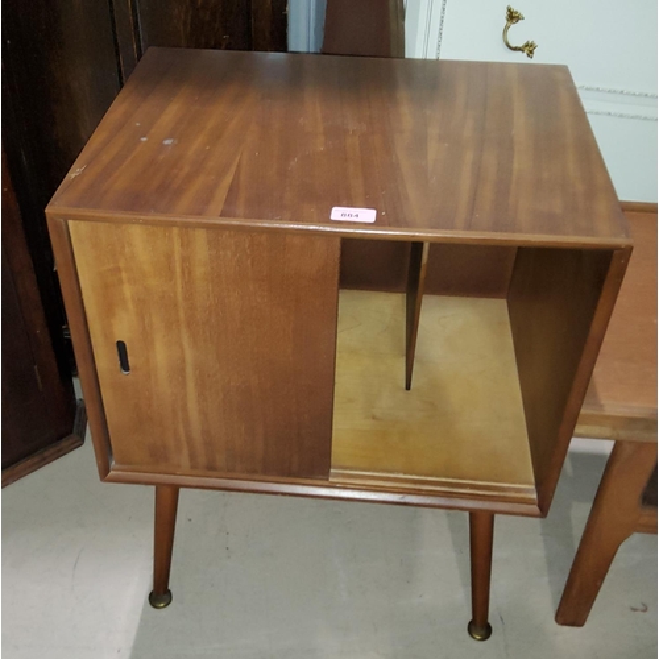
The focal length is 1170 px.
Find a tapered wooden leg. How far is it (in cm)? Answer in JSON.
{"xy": [606, 527], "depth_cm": 141.2}
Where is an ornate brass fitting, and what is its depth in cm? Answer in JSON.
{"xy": [512, 21], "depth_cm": 172.9}
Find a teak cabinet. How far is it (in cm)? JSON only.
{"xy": [277, 314], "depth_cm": 112.9}
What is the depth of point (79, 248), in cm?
109.4
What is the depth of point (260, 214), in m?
1.066
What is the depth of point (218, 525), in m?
1.653
